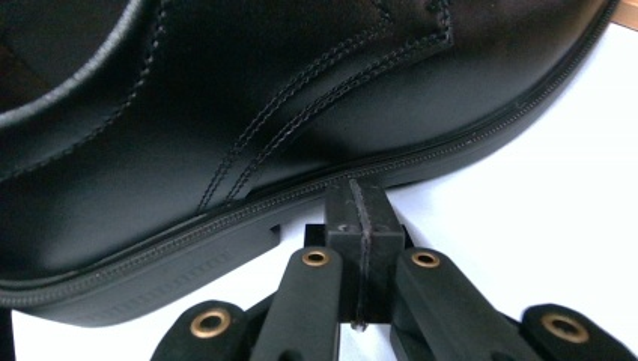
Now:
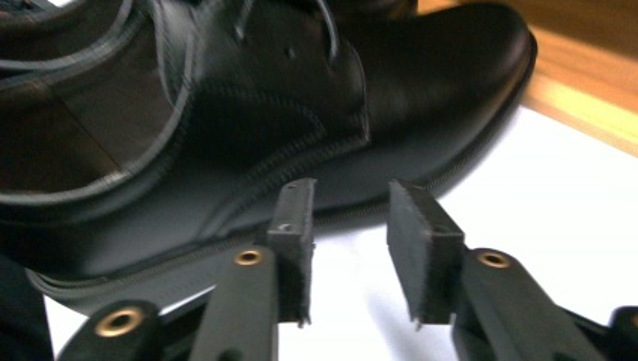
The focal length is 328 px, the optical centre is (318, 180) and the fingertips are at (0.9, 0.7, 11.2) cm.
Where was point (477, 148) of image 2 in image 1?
[572, 64]
